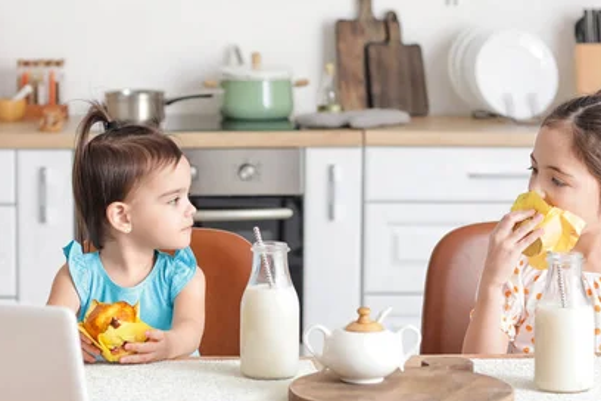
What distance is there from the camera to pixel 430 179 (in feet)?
12.2

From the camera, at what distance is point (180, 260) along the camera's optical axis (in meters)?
2.25

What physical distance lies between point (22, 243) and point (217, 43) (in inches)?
36.8

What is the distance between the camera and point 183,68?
4241 mm

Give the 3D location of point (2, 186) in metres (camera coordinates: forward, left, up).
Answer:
(3.65, 0.76, 0.04)

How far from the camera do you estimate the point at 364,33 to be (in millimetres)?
4221

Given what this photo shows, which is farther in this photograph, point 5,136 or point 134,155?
point 5,136

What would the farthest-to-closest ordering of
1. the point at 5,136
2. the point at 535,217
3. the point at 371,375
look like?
the point at 5,136, the point at 535,217, the point at 371,375

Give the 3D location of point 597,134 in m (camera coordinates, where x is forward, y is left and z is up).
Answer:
(2.23, -0.46, 0.10)

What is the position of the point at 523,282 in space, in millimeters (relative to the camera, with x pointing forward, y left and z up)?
(2314, -359, -132)

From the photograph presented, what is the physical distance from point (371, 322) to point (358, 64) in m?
2.56

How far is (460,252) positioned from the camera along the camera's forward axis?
7.75 ft

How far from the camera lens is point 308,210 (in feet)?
12.2

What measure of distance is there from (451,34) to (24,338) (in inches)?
119

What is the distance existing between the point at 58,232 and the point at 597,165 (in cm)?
181

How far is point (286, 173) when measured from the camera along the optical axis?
3697 mm

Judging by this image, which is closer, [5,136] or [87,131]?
[87,131]

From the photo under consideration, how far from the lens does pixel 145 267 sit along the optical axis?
2235mm

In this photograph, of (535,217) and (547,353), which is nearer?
(547,353)

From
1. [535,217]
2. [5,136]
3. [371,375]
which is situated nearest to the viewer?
[371,375]

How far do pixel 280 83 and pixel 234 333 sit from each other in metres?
1.72

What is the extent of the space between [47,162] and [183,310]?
1.57m

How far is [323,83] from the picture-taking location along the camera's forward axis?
4.24 m
